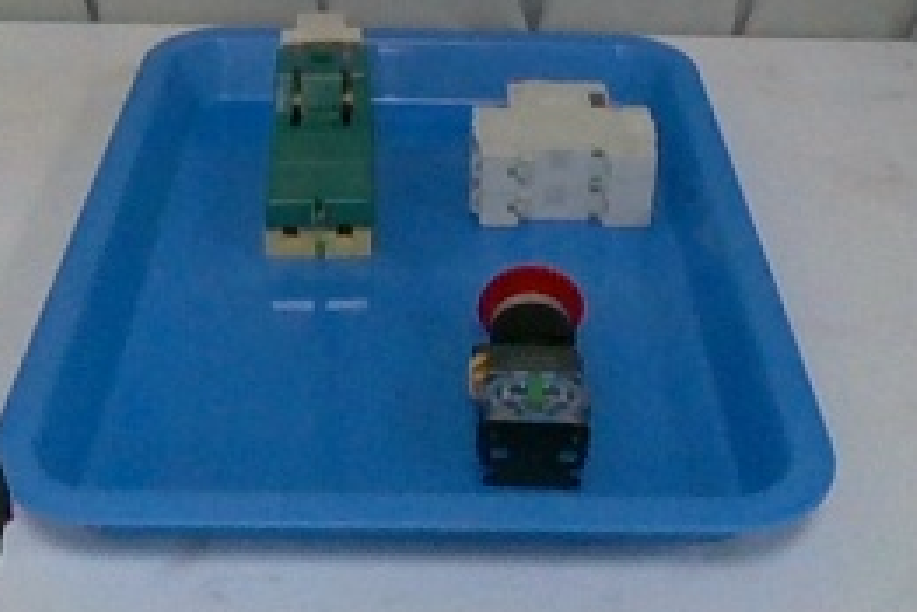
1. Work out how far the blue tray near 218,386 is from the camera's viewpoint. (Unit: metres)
Approximately 0.500 m.
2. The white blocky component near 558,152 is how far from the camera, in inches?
I'd say 22.6 in.
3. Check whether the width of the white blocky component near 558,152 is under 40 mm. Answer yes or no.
no
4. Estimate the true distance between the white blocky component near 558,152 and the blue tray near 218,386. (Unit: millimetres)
170 mm
